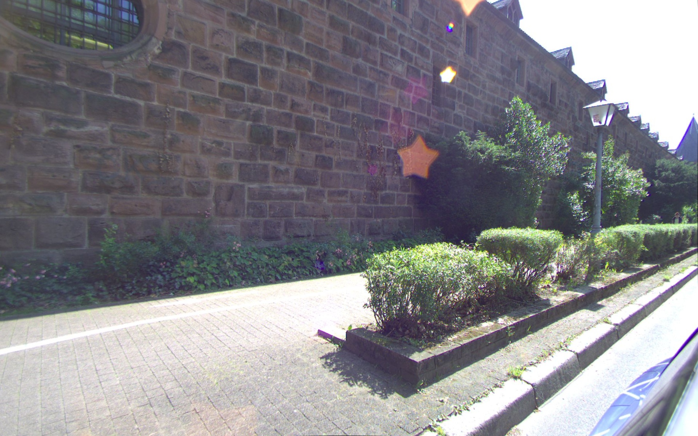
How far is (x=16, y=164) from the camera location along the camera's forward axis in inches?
206

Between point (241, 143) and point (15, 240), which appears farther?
point (241, 143)

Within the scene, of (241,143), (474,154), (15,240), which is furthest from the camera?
(474,154)

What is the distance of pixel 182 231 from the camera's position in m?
6.04

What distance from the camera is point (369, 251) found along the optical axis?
27.1ft

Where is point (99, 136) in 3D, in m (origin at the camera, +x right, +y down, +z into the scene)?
(-3.97, -1.21, 5.85)

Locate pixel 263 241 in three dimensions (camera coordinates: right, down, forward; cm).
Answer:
(-176, 59, 792)

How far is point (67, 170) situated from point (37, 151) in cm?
43

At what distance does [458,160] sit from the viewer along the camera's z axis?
1056 centimetres

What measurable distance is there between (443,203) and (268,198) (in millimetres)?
5526

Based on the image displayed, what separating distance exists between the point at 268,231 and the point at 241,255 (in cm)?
155

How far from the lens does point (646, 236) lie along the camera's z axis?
323 inches

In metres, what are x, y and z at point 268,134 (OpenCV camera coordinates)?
(-1.64, -1.64, 7.75)

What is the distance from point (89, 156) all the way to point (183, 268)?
7.48 ft

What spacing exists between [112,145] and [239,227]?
2.66 m

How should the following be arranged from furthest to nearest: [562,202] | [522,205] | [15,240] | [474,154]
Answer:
[562,202]
[522,205]
[474,154]
[15,240]

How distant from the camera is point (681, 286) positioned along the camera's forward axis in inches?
284

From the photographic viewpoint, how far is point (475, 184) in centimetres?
1110

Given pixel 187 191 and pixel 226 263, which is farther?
pixel 187 191

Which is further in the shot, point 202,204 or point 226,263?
point 202,204

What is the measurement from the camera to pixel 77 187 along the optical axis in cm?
572

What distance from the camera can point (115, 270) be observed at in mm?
5031

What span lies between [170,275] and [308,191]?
12.7 feet
